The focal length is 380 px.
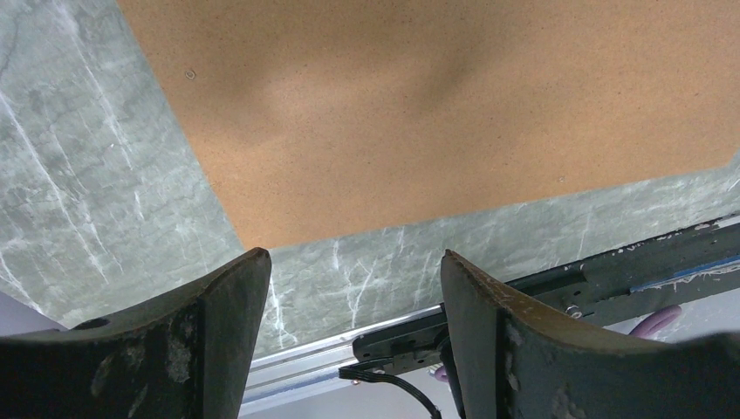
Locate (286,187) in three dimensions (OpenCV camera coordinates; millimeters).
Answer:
(-44, -13, 203)

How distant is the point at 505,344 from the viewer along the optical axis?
3.11 inches

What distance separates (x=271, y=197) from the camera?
207 mm

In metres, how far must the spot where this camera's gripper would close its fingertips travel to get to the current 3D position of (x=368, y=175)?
0.069

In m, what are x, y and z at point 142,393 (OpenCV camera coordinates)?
(-0.040, 0.032, 0.066)

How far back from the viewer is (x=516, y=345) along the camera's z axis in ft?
0.242

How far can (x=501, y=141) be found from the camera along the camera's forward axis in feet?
0.672

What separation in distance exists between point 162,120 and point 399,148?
113 millimetres

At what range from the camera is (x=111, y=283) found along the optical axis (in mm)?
233

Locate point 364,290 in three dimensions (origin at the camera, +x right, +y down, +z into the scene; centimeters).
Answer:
(-0.3, 5.7, 27.7)

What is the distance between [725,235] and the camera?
298mm

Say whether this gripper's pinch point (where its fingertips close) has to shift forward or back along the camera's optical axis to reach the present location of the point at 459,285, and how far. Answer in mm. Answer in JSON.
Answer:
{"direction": "back", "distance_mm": 31}

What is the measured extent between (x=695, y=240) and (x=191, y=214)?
37.0 cm

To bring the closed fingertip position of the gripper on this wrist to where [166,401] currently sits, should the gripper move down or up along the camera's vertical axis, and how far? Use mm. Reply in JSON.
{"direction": "down", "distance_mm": 20}

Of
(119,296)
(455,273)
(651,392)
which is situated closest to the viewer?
(651,392)

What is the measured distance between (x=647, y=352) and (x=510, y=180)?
19.4 centimetres

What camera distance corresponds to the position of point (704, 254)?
31.1cm

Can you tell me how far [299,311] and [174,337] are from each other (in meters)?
0.212

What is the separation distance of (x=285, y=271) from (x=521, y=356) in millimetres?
198

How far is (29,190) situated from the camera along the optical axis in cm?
18.2

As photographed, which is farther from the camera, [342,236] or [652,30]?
[342,236]

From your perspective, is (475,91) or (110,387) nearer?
(110,387)

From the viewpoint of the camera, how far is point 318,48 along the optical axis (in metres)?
0.158

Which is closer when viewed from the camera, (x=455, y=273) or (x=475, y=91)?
(x=455, y=273)

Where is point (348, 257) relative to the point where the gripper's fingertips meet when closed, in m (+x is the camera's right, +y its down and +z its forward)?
(-0.007, 0.013, 0.101)

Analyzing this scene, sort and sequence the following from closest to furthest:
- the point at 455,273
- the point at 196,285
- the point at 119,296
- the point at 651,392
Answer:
the point at 651,392
the point at 196,285
the point at 455,273
the point at 119,296
